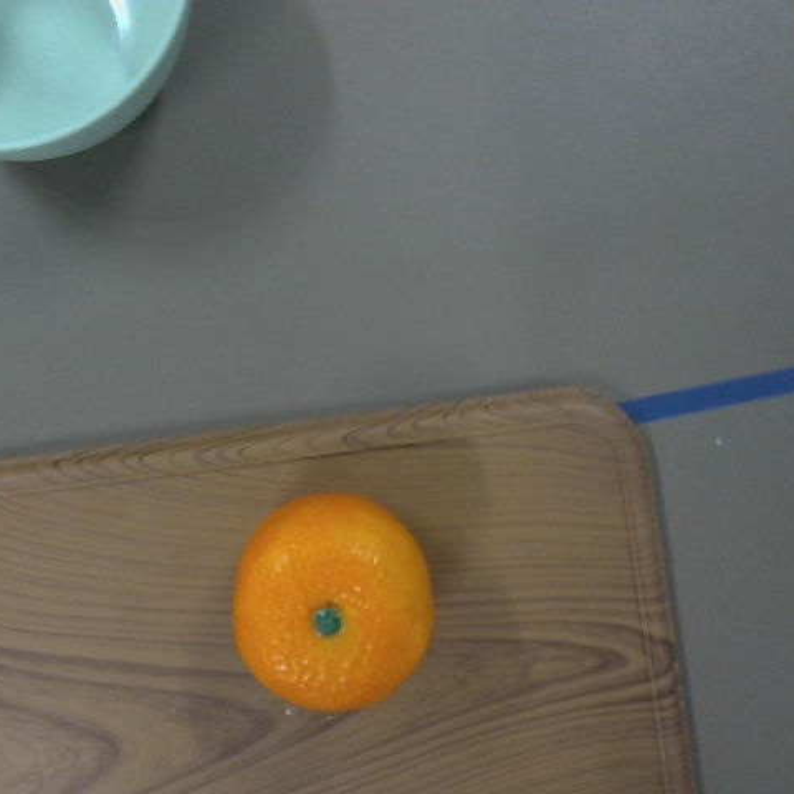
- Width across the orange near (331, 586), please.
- roughly 2.6 inches
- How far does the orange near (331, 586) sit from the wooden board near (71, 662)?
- roughly 4.6 inches
